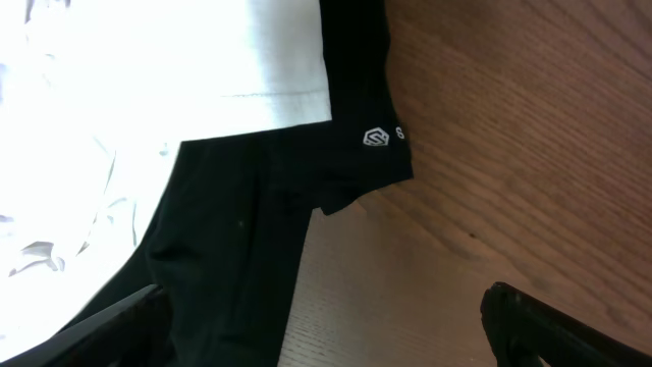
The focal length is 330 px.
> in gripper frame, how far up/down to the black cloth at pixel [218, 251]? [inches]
Down: 2.9 in.
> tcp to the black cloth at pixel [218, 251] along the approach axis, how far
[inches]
4.7 in.
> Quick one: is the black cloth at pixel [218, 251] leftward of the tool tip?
Yes.
